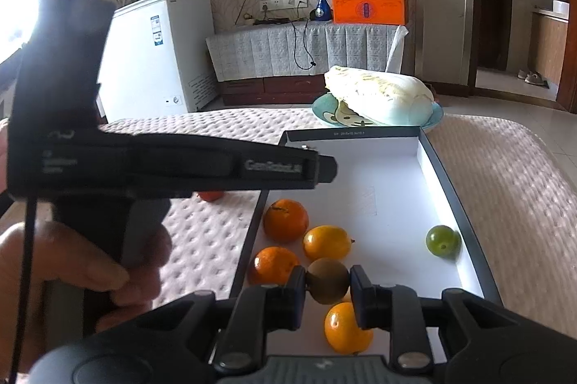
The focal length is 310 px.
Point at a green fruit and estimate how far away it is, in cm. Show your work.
Location: (442, 240)
Opposite edges: (438, 257), (449, 226)
Size in pixels = √((449 − 438)² + (257 − 226)²) = 33 px
True size ≈ 2.8 cm
Depth = focal length × true size ÷ size in pixels = 310 × 2.8 ÷ 33 = 26.3 cm
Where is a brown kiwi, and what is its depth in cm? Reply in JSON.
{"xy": [326, 280], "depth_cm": 13.0}
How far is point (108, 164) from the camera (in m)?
0.084
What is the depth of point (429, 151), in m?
0.331
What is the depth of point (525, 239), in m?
0.256
